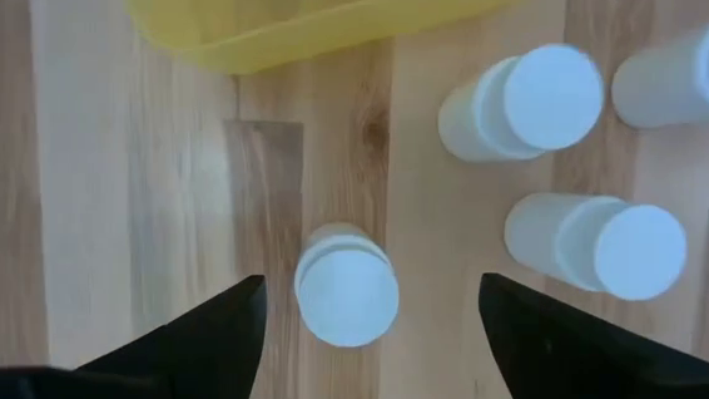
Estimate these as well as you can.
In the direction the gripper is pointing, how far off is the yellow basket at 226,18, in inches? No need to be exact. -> approx. 5 in
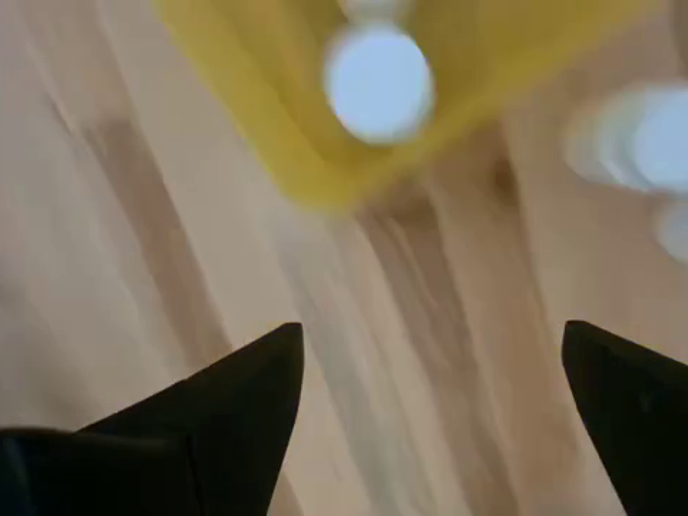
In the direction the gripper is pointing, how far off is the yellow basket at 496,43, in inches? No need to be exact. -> approx. 6 in
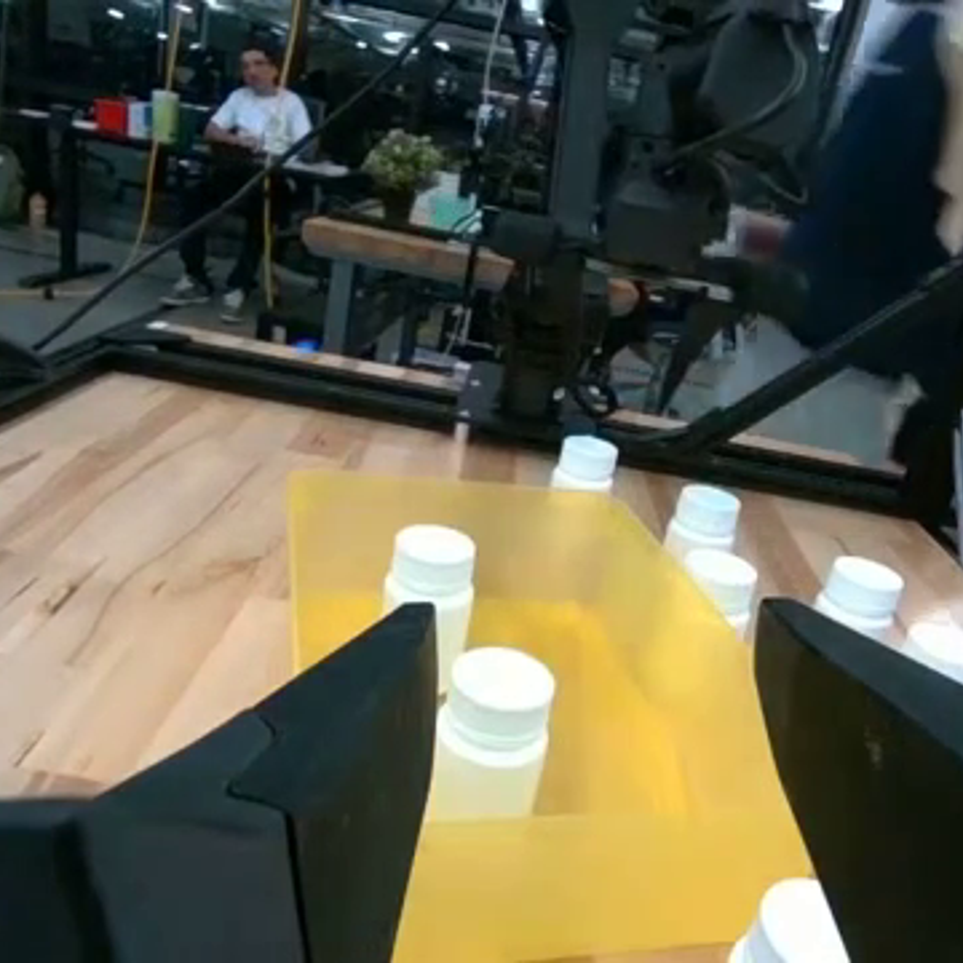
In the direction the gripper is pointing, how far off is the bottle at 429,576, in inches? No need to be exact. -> approx. 9 in
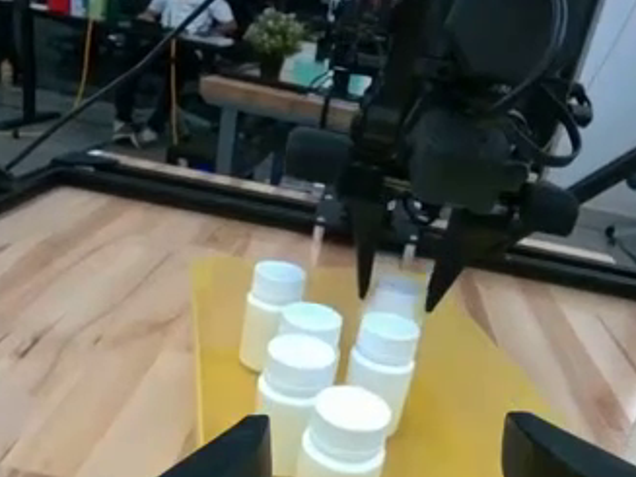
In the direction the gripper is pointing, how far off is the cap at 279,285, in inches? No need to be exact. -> approx. 12 in
